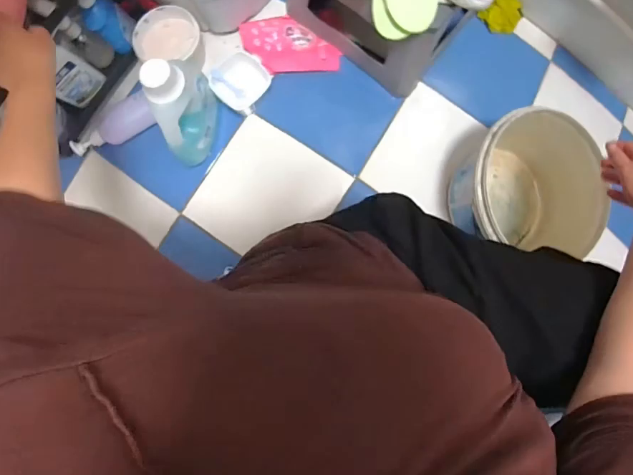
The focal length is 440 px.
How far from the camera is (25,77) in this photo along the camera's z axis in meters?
0.392

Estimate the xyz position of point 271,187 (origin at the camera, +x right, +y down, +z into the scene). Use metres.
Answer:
(-0.084, -0.095, 0.830)

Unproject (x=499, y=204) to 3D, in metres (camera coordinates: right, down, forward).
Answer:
(0.380, -0.061, 0.854)

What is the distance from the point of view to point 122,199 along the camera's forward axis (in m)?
0.801

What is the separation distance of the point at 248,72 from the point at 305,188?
24.1cm

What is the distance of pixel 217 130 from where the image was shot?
2.696 feet

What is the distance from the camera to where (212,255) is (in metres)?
0.797

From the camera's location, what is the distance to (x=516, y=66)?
0.871 meters

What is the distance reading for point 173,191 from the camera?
84.8cm

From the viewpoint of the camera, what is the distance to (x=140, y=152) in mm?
832

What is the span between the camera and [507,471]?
21.6 centimetres

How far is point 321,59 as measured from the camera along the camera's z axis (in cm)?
82.2

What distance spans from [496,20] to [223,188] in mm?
698

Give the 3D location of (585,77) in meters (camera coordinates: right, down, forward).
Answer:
(0.670, -0.361, 0.874)
